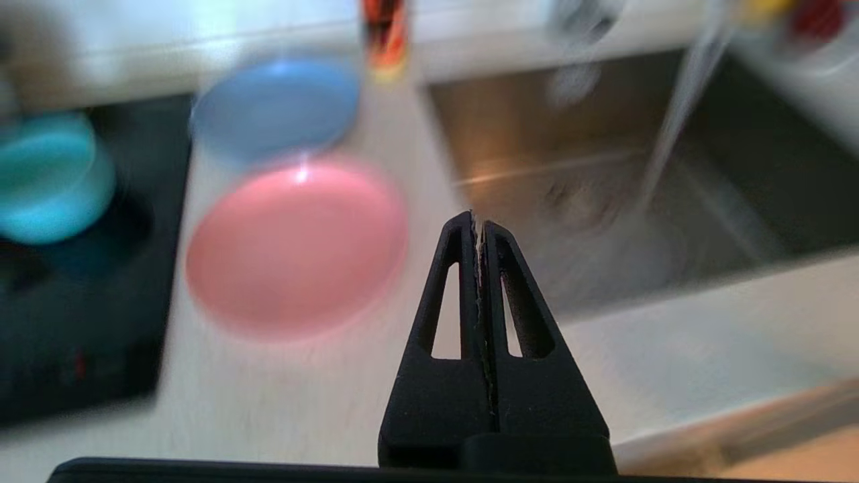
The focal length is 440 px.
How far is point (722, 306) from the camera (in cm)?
37.2
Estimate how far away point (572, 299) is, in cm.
63.3
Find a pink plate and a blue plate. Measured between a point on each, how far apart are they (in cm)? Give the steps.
Pink plate: at (296, 252), depth ≈ 42.6 cm
Blue plate: at (278, 109), depth ≈ 55.6 cm
Offset in the image plane ≈ 19.4 cm
Depth offset = 55.6 - 42.6 = 13.0 cm
Distance = √(offset in the image plane² + depth offset²) = √(19.4² + 13.0²) = 23.4 cm
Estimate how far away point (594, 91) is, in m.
0.710
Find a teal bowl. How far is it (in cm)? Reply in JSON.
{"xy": [58, 176], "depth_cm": 45.1}
